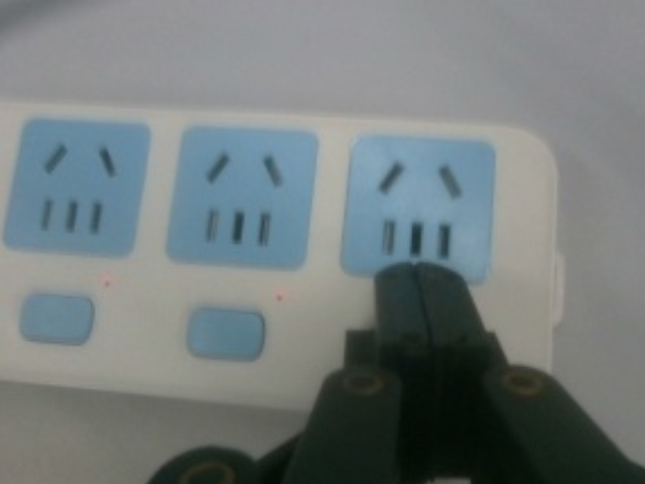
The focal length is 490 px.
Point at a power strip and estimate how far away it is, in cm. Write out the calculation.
Location: (143, 249)
Endpoints: (219, 400), (232, 113)
Size in pixels = √((232 − 219)² + (400 − 113)²) = 287 px
Actual size ≈ 6.9 cm
Distance from the camera = focal length × actual size ÷ size in pixels = 490 × 6.9 ÷ 287 = 11.8 cm
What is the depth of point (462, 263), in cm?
11.2
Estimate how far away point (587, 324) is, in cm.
13.8
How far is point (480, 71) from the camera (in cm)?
15.1
